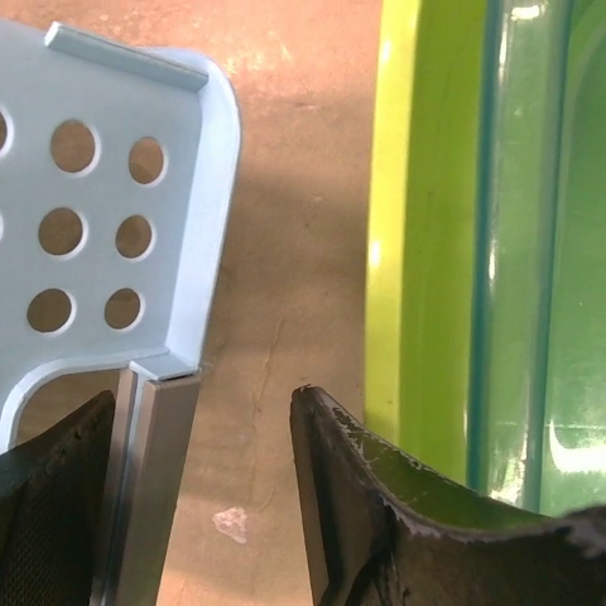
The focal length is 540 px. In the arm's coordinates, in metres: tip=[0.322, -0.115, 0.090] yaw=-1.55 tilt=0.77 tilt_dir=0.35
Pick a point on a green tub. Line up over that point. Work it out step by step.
Green tub: at (567, 309)
Spot straight below the gripper: (214, 399)
Gap right in the picture ≈ 0.103 m
Gap up in the picture ≈ 0.020 m
Picture right, in the arm's axes = (cos(yaw), sin(yaw)) = (cos(-1.55), sin(-1.55)) = (0.021, -1.000)
Picture up, in the arm's axes = (-sin(yaw), cos(yaw)) = (1.000, 0.021)
Move = gap right × picture right + gap up × picture up = 0.103 × (0.021, -1.000) + 0.020 × (1.000, 0.021) = (0.022, -0.103) m
New position = tip + move = (0.322, -0.115) + (0.022, -0.103) = (0.344, -0.218) m
Length of the move = √(0.022² + (-0.103)²) = 0.105 m
Lined up before moving (within 0.02 m)? 0.105 ≥ 0.02, so no
